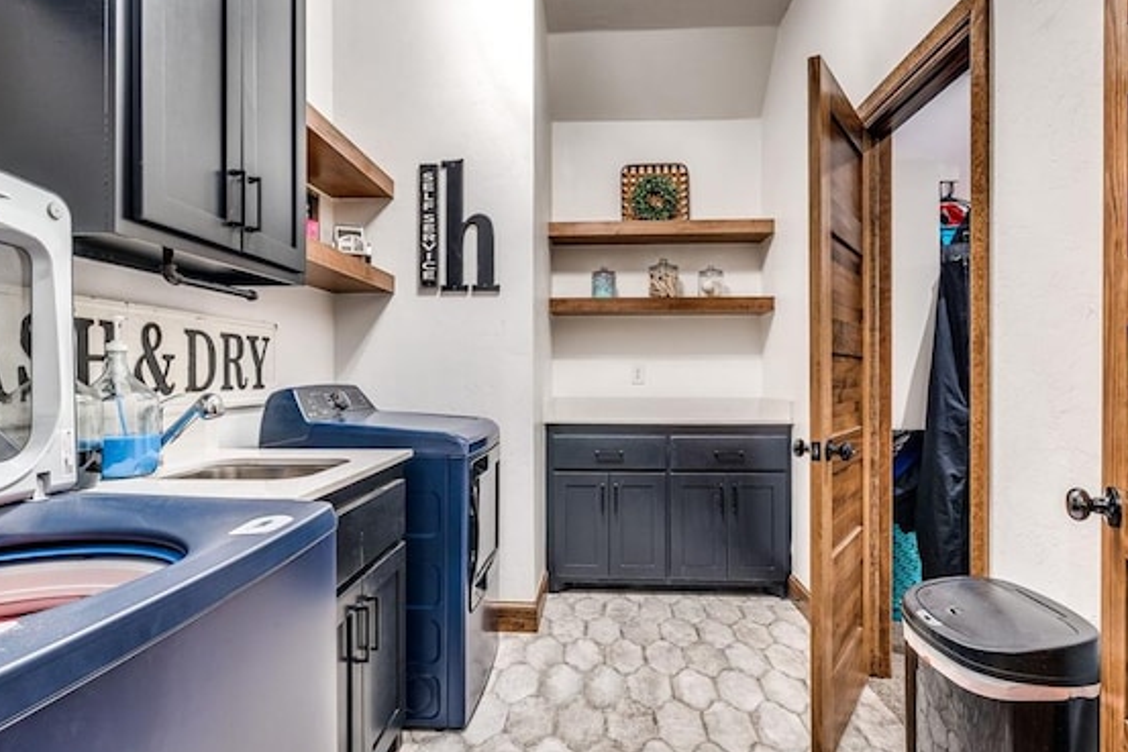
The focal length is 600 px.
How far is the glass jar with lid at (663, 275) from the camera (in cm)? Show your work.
Opposite edges: (664, 258), (664, 298)
Real size ≈ 23.5 cm
Apparent size = 298 - 258 = 40 px
Depth = focal length × real size / apparent size = 600 × 23.5 / 40 = 352.5 cm
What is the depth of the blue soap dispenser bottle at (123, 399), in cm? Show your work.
Opposite edges: (117, 319), (130, 478)
Real size ≈ 36.2 cm
Apparent size = √((130 - 117)² + (478 - 319)²) = 160 px
Depth = focal length × real size / apparent size = 600 × 36.2 / 160 = 135.8 cm
